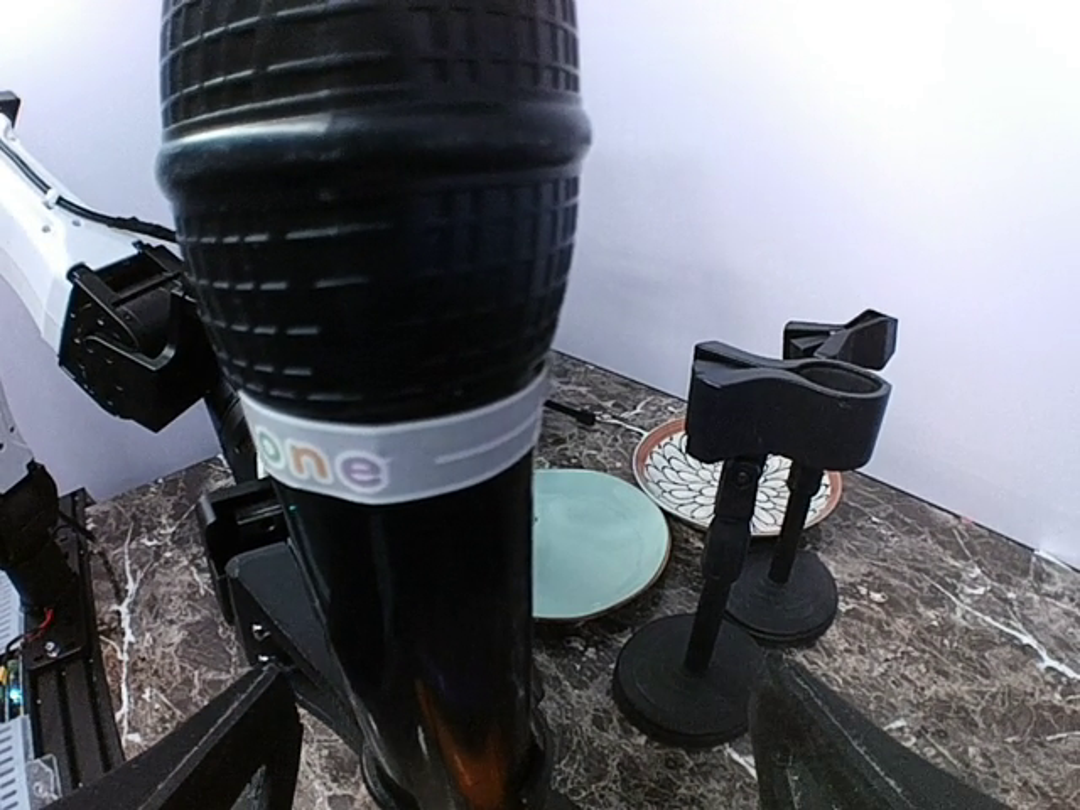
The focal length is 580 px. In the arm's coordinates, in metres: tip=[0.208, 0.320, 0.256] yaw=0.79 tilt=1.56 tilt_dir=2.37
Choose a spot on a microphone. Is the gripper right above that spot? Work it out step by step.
Microphone: at (368, 164)
Spot straight below the gripper: below the image
Error right in the image ≈ -0.014 m
Error up in the image ≈ -0.004 m
Image right, in the arm's axes = (cos(yaw), sin(yaw)) = (cos(0.79), sin(0.79)) = (0.704, 0.710)
Image up, in the arm's axes = (-sin(yaw), cos(yaw)) = (-0.710, 0.704)
Move = error right × image right + error up × image up = -0.014 × (0.704, 0.710) + (-0.004) × (-0.710, 0.704) = (-0.007, -0.013) m
New position = tip + move = (0.208, 0.320) + (-0.007, -0.013) = (0.201, 0.307) m
Length of the move = √((-0.007)² + (-0.013)²) = 0.015 m
Lined up (within 0.02 m)? 0.015 < 0.02, so yes
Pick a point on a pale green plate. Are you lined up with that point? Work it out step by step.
Pale green plate: at (601, 540)
Spot straight below the gripper: below the image
Error right in the image ≈ 0.055 m
Error up in the image ≈ 0.326 m
Image right, in the arm's axes = (cos(yaw), sin(yaw)) = (cos(0.79), sin(0.79)) = (0.704, 0.710)
Image up, in the arm's axes = (-sin(yaw), cos(yaw)) = (-0.710, 0.704)
Move = error right × image right + error up × image up = 0.055 × (0.704, 0.710) + 0.326 × (-0.710, 0.704) = (-0.193, 0.269) m
New position = tip + move = (0.208, 0.320) + (-0.193, 0.269) = (0.015, 0.589) m
Length of the move = √((-0.193)² + 0.269²) = 0.331 m
Lined up (within 0.02 m)? 0.331 ≥ 0.02, so no
